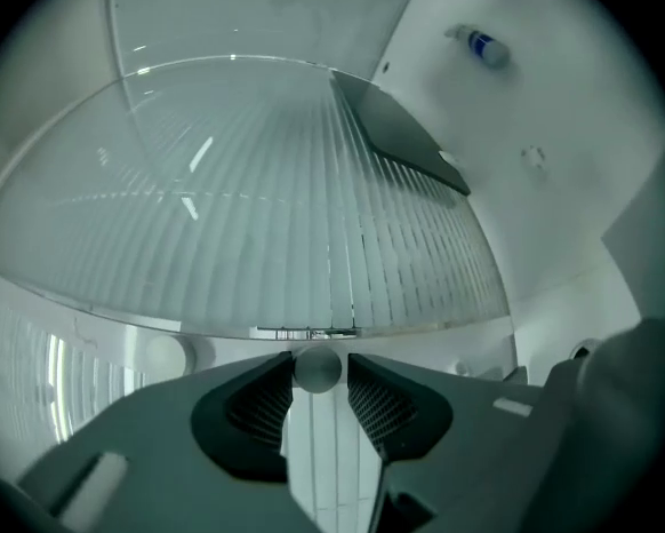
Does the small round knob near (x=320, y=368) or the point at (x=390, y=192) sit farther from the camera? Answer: the point at (x=390, y=192)
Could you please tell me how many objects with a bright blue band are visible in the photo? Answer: One
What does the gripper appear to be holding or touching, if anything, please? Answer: A round, grey knob-like object
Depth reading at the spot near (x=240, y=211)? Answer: 159mm
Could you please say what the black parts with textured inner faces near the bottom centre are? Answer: Gripper fingertips
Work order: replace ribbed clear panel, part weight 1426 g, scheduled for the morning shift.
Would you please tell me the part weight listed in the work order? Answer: 1426 g
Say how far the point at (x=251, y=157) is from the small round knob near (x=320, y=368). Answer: 253mm
